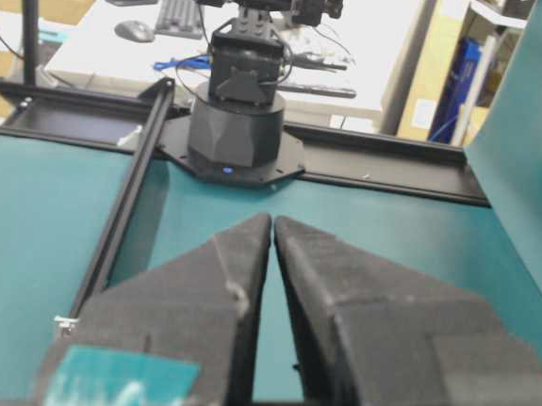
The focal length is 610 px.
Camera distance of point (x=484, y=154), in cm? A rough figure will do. About 95 centimeters.
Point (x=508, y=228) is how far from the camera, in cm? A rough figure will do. About 82 centimeters.
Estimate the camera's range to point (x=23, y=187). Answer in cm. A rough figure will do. About 70 centimeters.
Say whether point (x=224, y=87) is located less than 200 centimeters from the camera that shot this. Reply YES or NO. YES.
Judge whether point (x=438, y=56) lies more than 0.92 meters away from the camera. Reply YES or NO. YES.
